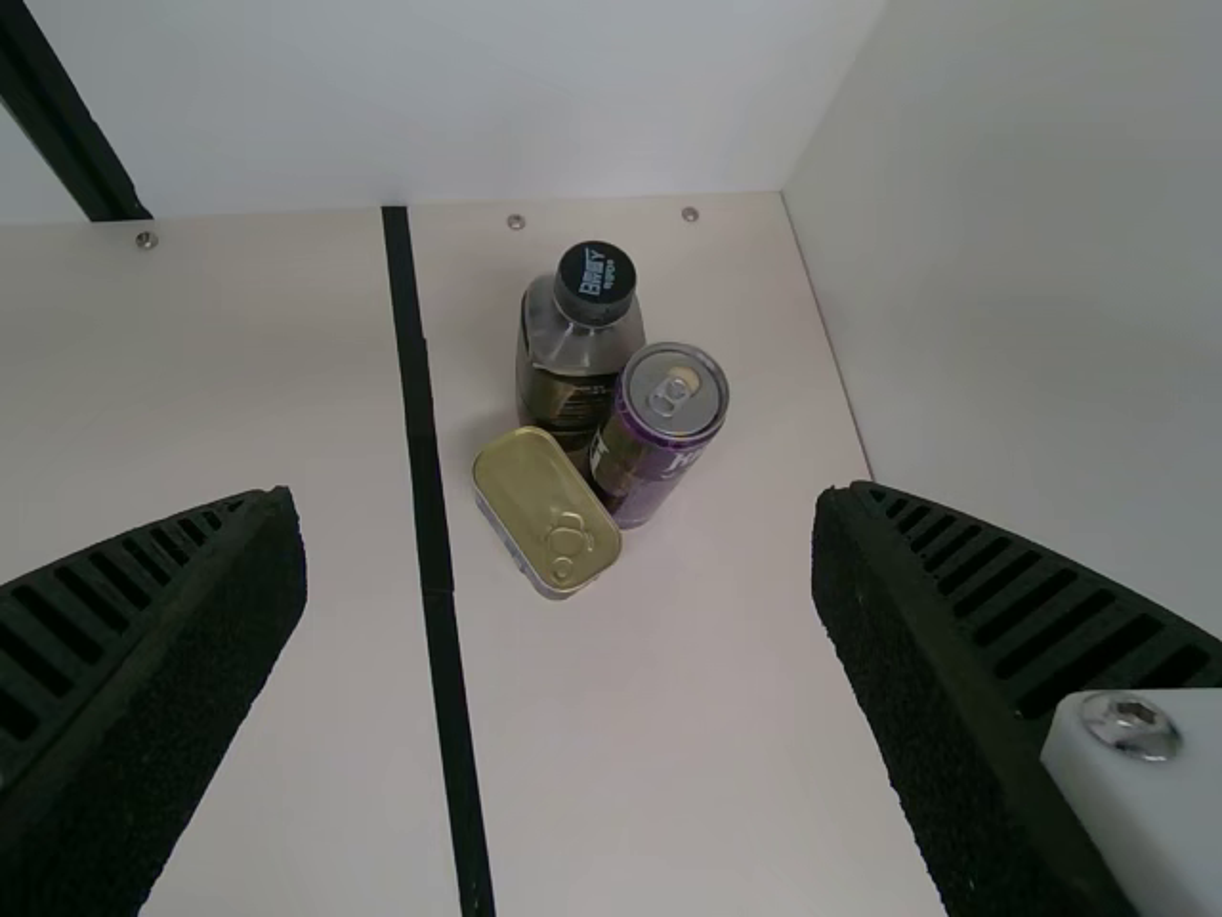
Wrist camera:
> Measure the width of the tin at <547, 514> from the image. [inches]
Close to 2.3in.
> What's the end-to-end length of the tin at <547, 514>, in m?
About 0.101m, I think.
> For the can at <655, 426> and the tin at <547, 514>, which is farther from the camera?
The tin, by depth.
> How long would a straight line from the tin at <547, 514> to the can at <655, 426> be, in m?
roughly 0.111m
